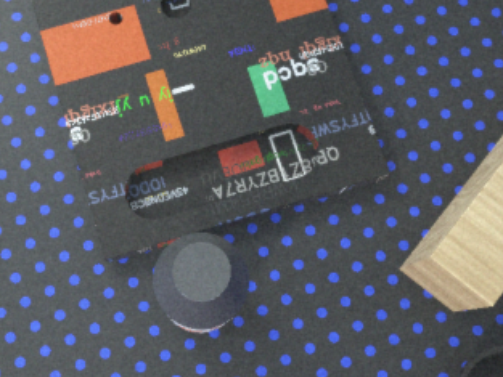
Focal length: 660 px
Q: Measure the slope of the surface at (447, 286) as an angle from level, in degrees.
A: 90 deg
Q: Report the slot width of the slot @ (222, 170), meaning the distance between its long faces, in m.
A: 0.04 m
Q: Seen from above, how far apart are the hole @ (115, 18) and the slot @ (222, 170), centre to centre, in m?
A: 0.15 m
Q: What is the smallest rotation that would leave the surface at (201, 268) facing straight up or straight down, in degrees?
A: 0 deg
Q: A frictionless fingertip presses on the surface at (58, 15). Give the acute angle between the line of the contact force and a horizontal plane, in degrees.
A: 90 deg
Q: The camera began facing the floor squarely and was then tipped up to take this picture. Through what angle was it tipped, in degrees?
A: 15 deg
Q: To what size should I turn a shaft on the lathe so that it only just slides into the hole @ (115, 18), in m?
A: 0.01 m
